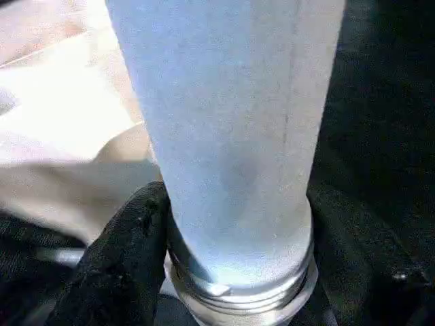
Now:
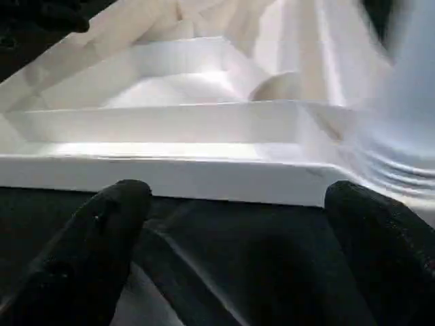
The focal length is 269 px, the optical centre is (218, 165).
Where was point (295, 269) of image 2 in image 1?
out of view
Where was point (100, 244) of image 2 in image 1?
on the gripper
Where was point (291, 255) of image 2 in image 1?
out of view
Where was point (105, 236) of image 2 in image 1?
on the gripper
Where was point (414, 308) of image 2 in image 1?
on the gripper
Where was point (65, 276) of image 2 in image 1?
on the gripper
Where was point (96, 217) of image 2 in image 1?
on the gripper
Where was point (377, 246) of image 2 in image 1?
on the gripper
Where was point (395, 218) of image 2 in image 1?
on the gripper
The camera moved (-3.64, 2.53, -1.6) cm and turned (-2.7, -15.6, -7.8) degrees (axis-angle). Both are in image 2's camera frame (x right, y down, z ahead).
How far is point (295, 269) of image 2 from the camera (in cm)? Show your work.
Match in image 1: out of view, so can't triangulate
Estimated depth ≈ 12.2 cm
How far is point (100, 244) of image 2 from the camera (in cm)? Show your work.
Match in image 1: it moves with the camera, so can't triangulate
Estimated depth ≈ 7.0 cm
